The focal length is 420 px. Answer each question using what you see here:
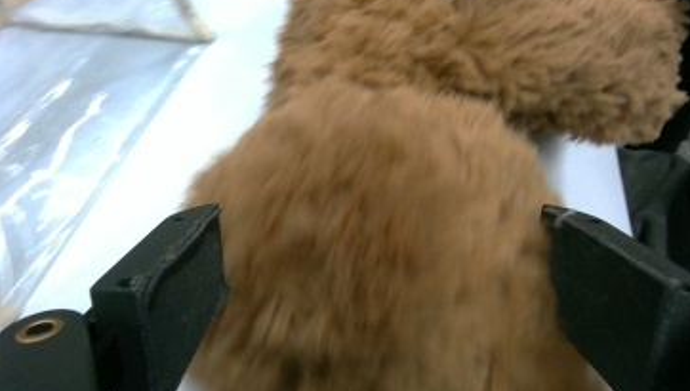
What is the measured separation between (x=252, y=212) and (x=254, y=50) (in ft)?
0.84

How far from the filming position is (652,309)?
66 millimetres

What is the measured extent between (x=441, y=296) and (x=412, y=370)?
0.02 meters

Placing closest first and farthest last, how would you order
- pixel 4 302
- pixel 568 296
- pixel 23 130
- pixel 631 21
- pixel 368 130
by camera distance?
pixel 568 296 → pixel 368 130 → pixel 631 21 → pixel 4 302 → pixel 23 130

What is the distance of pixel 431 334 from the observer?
89mm

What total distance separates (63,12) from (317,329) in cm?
40.6

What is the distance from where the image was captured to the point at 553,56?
162 millimetres

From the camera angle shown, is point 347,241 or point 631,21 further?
point 631,21

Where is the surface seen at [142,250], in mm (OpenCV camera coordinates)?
(-37, 10, 75)

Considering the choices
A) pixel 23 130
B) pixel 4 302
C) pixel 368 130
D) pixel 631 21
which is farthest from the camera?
pixel 23 130

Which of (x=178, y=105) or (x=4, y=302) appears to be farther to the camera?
(x=178, y=105)

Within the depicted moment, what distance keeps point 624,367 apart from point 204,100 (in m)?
0.29

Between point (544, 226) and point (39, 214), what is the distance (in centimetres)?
27.9

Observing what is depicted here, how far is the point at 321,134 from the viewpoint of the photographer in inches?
4.35

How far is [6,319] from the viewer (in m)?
0.21

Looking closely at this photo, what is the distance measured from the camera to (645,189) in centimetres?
35.4

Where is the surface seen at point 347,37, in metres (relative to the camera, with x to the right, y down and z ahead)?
(0.001, -0.065, 0.169)

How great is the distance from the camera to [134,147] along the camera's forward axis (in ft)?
0.90

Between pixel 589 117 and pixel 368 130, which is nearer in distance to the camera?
pixel 368 130

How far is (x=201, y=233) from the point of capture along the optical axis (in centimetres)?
8.5

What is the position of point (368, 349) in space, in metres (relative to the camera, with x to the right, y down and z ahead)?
(0.005, 0.034, 0.091)

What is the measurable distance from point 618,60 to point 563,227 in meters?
0.11

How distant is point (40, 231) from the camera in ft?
0.80
